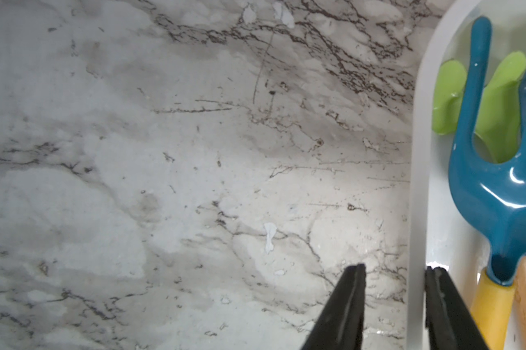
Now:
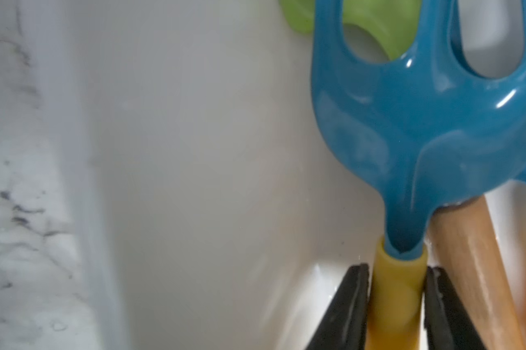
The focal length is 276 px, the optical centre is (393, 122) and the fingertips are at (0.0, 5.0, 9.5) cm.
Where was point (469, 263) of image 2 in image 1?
out of view
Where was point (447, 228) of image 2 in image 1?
[525, 266]
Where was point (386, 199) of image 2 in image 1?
[492, 245]
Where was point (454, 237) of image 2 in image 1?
out of view
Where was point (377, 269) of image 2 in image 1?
[484, 289]
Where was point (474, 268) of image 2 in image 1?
out of view
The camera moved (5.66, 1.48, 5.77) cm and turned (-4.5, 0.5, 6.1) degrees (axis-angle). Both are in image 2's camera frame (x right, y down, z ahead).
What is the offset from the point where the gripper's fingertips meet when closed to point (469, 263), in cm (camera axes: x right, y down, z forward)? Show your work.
Match in image 1: out of view, so can't triangulate
Depth ≈ 9.1 cm
Right of the camera ≈ 2.5 cm
Down from the camera ≈ 4.3 cm
Offset = (right, down, depth) − fingertips = (2.5, 4.3, 9.1) − (0.0, 5.0, 9.5) = (2.5, -0.7, -0.4) cm
Between the fingers? maybe
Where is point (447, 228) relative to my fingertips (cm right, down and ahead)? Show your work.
Match in image 1: (525, 266)
Lens distortion: small
Corrected for the turn = (525, 266) rotated by (4.5, -0.5, -6.1) degrees = (530, 225)
Parallax in x = 530 − 447 = 83 px
Pixels from centre = 530 − 393 = 137 px
Depth = (focal length × move right − pixels from centre × move ahead) ÷ parallax = (276 × 5.66 − 137 × 5.77) ÷ 83 = (1562.16 − 790.49) ÷ 83 = 771.67 ÷ 83 = 9.3 cm
Right of the camera ≈ 1.8 cm
Down from the camera ≈ 3.3 cm
Offset = (right, down, depth) − fingertips = (1.8, 3.3, 9.3) − (0.0, 5.0, 9.5) = (1.8, -1.7, -0.2) cm
Between the fingers? maybe
